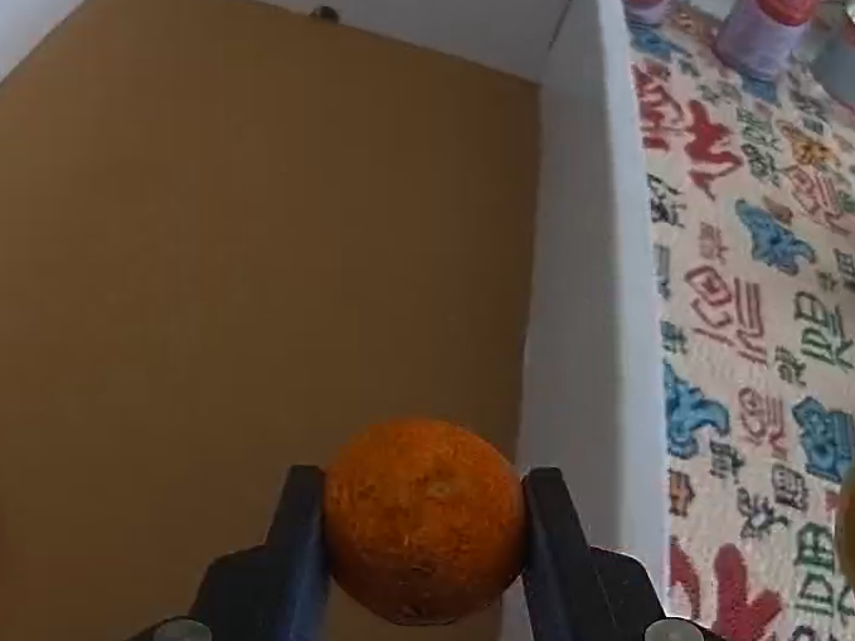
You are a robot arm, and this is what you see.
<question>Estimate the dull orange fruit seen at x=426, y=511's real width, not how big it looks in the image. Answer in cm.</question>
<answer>approximately 2.7 centimetres</answer>
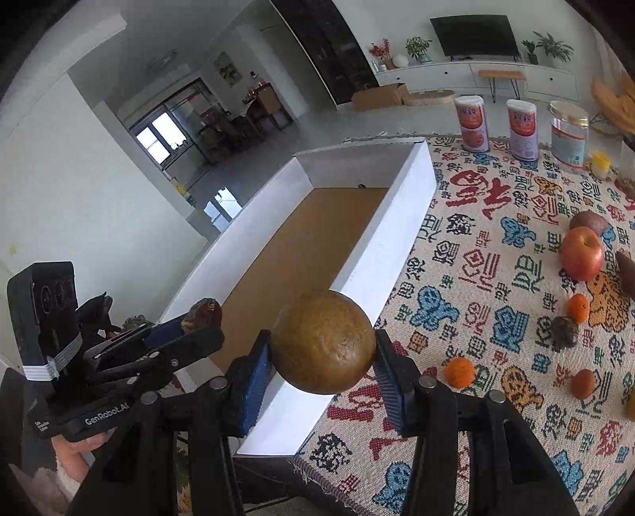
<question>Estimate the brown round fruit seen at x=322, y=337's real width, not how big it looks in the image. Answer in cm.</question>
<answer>approximately 4.6 centimetres</answer>
